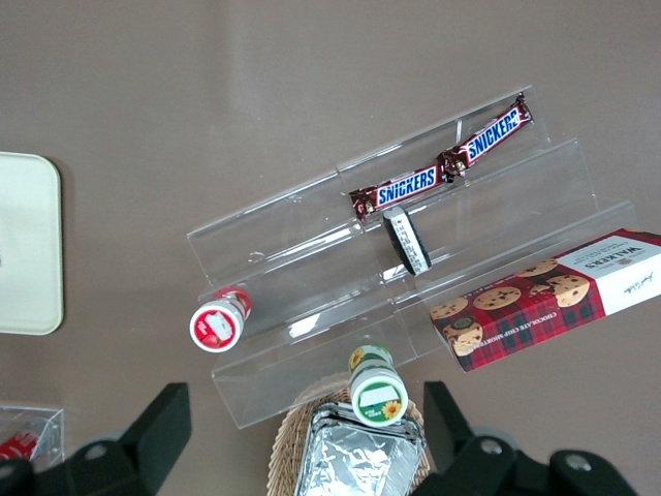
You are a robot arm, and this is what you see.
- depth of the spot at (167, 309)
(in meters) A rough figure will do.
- Estimated at 0.58 m.
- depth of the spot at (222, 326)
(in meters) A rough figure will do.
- Estimated at 0.41 m.
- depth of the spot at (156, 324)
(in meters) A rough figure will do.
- Estimated at 0.59 m.
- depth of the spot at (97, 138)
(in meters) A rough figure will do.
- Estimated at 0.55 m.
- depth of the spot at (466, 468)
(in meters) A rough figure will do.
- Estimated at 0.09 m.
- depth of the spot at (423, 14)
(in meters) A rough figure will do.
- Estimated at 0.53 m.
